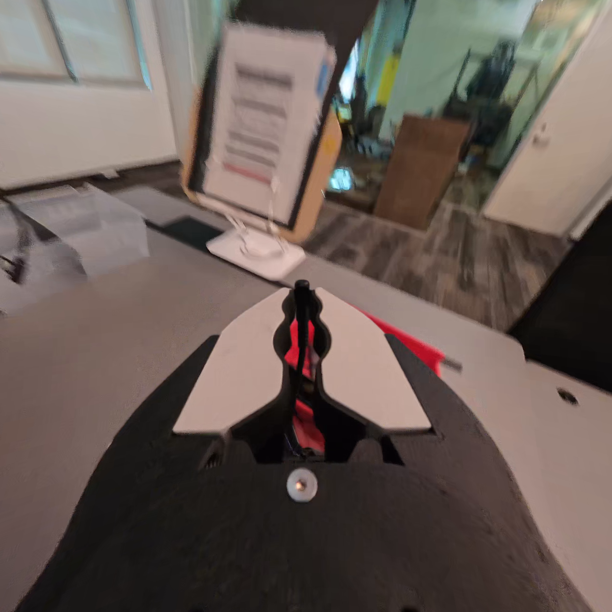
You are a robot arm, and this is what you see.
Input: What's the as-the-crow-flies distance from point (x=127, y=136) to point (x=533, y=23)? Report lengths in metres.
Output: 6.19
Input: Can you tell how far point (x=533, y=23) is from the camera? Report lengths in metres.
Output: 4.01
Input: Find the distance between point (x=496, y=98) and the camera. Report lengths in metres.
Output: 4.72
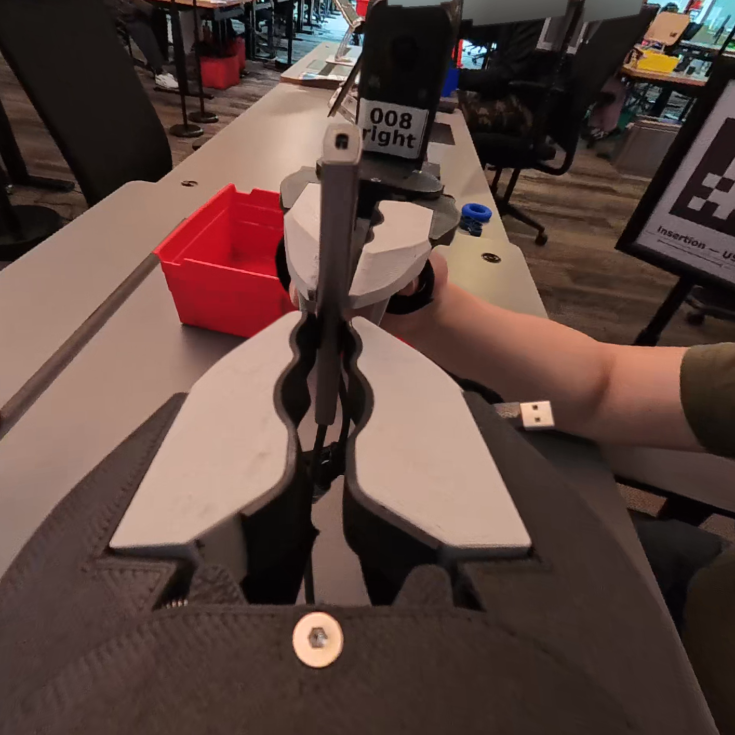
Input: What's the as-the-crow-flies distance from the red bin at (x=221, y=270) to the slim grey hub at (x=334, y=260)? Report lengths in metres.
Output: 0.35
Input: Can you tell how far the red bin at (x=221, y=270) is from the camera? Report lengths in metres.
Output: 0.42
Input: Find the distance between the slim grey hub at (x=334, y=260) and the camera. Report lengths in metres.
Output: 0.11
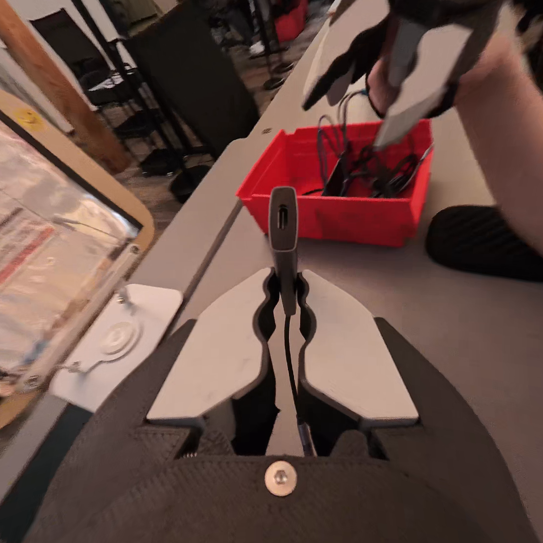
Input: What's the as-the-crow-flies distance from the slim grey metal hub at (x=283, y=225) to the table at (x=455, y=334)? Report lengths in metres.
Output: 0.34
Input: Can you tell how far the table at (x=455, y=334) is from the camera? Report lengths in metres.
Output: 0.32
Input: Find the distance between the slim grey metal hub at (x=283, y=225) and the camera. Report lengths in metres.
Output: 0.09
